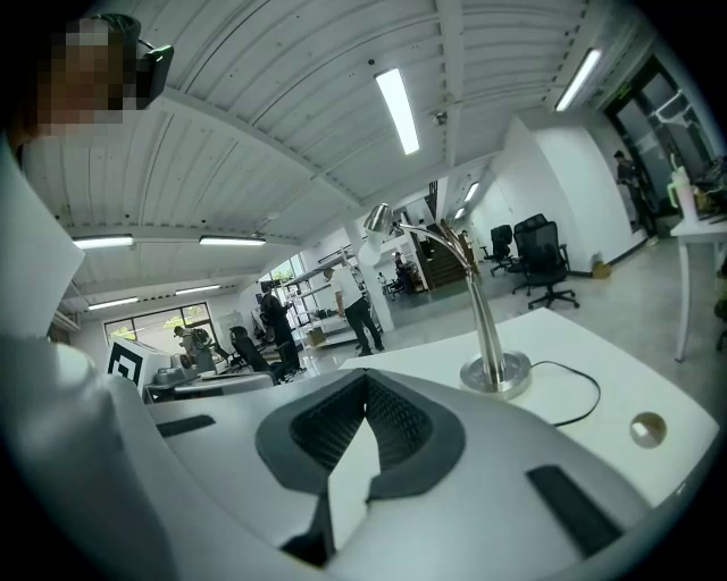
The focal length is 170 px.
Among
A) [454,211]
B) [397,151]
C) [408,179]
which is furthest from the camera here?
[454,211]

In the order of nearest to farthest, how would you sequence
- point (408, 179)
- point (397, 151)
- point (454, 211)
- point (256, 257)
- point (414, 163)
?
1. point (397, 151)
2. point (414, 163)
3. point (408, 179)
4. point (256, 257)
5. point (454, 211)

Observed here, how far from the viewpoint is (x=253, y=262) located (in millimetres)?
4481

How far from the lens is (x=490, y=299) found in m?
2.82

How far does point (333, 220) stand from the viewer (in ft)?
12.69

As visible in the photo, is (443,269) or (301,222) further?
(443,269)

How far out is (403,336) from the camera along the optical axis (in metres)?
2.99

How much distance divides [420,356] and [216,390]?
545mm

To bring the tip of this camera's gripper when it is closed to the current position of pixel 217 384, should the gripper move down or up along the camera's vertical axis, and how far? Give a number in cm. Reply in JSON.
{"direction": "down", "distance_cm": 3.6}

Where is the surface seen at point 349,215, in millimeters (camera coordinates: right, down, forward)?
(-338, -1603, 3654)

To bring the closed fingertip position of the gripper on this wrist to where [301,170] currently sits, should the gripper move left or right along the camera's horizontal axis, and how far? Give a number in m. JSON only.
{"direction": "left", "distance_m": 0.801}

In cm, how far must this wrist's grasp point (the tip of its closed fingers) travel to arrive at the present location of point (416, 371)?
42.8

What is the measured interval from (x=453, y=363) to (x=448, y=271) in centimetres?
534.8

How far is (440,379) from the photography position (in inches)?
14.86

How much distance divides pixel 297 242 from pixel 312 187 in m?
1.93

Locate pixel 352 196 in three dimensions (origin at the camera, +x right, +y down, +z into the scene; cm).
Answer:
(-23.1, -176.7, 314.1)

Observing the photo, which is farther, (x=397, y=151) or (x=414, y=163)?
(x=414, y=163)

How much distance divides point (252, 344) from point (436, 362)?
84.00 inches

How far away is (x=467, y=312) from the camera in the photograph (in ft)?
9.17

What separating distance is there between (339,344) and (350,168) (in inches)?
138.13

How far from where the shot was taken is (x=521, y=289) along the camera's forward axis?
96.60 inches

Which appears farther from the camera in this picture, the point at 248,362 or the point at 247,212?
the point at 247,212

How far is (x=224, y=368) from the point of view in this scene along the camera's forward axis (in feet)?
13.84

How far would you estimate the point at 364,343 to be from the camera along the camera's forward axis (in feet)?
8.52

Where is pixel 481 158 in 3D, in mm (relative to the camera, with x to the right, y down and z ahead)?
(2269, -2510, 2499)

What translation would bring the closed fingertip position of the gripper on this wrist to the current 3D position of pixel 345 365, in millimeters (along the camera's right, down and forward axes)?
(-71, 280, 576)

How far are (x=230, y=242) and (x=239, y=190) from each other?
2.965 ft
